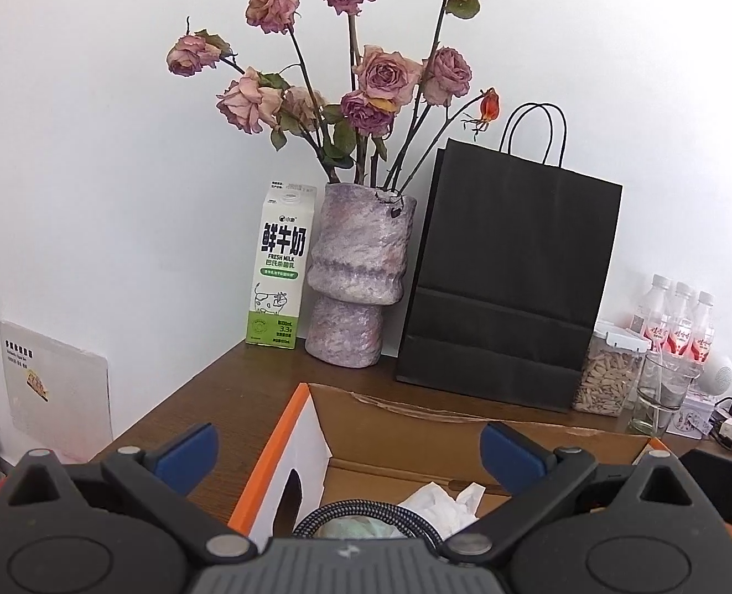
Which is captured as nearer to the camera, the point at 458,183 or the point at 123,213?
the point at 458,183

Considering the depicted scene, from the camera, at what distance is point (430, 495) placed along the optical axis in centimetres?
26.1

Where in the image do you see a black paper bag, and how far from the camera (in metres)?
(508, 285), 0.511 metres

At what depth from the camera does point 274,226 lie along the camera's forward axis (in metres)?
0.54

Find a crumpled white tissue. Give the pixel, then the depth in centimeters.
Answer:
(442,500), 25.6 centimeters

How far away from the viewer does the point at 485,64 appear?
0.56m

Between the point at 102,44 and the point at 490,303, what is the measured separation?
0.90 m

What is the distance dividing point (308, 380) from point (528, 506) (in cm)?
44.2

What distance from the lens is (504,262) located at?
1.669 ft

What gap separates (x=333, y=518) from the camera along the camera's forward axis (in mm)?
195

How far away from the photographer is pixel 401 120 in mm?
552

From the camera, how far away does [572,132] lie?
1.842 ft

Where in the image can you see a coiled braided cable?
(353, 511)

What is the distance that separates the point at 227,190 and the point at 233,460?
47.4cm

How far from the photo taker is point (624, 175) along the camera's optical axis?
1.840ft

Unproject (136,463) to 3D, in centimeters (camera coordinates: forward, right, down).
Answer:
(8.1, -5.4, 3.9)

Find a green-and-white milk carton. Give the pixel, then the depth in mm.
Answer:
(279, 274), 555 mm

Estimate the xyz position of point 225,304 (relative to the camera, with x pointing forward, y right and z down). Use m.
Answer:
(0.674, -0.238, 0.010)

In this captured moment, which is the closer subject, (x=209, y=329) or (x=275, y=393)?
(x=275, y=393)

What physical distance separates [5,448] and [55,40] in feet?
3.87

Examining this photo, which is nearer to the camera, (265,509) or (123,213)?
(265,509)
